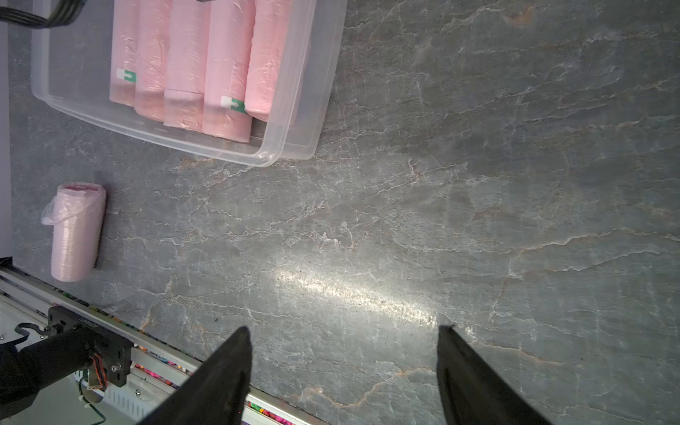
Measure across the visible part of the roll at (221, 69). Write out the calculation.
Actual size ~ 4.1 cm
Edge pixels: (206, 68), (248, 71)
Apparent size = sqrt((248 - 206)**2 + (71 - 68)**2) = 42 px
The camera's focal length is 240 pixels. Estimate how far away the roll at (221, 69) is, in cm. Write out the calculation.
Depth = focal length * actual size / apparent size = 240 * 4.1 / 42 = 23.4 cm
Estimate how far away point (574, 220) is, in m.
0.19
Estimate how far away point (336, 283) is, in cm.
25.4
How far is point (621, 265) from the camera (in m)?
0.18
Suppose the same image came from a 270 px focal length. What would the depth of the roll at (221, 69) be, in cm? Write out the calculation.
Depth = focal length * actual size / apparent size = 270 * 4.1 / 42 = 26.4 cm
